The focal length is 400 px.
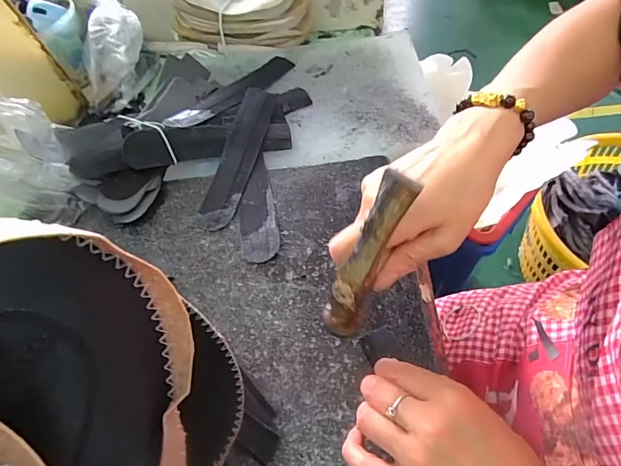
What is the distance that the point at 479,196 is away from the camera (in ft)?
0.796

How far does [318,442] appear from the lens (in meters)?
0.274

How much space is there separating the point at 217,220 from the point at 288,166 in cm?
9.1

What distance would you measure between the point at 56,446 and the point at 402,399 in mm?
169

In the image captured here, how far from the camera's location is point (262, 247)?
361mm

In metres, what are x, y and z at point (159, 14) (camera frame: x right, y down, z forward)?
(-0.195, -0.283, 0.558)

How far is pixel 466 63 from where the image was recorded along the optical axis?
79.2 centimetres

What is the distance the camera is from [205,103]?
0.456 m

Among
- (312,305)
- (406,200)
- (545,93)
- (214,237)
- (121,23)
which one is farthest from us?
(121,23)

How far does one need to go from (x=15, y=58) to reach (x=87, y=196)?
195mm

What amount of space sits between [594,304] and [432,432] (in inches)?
5.40

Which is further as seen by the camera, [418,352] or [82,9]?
[82,9]

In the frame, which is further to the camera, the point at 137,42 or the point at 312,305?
the point at 137,42

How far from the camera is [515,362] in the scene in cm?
36.9

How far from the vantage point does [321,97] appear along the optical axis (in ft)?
1.540

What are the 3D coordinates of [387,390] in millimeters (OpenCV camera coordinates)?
(47, 96, 236)

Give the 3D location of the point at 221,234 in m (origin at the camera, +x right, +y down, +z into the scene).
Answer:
(-0.081, 0.002, 0.379)

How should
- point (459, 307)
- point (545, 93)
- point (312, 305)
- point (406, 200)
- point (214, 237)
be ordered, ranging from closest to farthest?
point (406, 200) < point (545, 93) < point (312, 305) < point (214, 237) < point (459, 307)

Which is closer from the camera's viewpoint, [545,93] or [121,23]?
[545,93]

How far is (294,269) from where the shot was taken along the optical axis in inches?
13.81

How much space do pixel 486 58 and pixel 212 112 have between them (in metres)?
1.585

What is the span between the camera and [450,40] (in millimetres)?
1679

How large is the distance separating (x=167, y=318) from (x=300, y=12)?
0.457m
